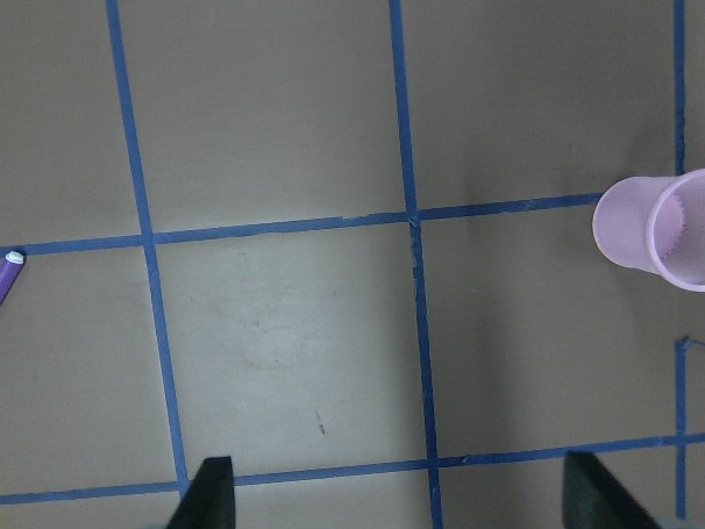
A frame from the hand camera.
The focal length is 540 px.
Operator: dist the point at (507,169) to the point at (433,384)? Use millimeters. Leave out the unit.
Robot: 209
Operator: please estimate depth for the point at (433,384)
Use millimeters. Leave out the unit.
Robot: 507
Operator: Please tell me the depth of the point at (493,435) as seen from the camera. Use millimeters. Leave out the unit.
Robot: 514
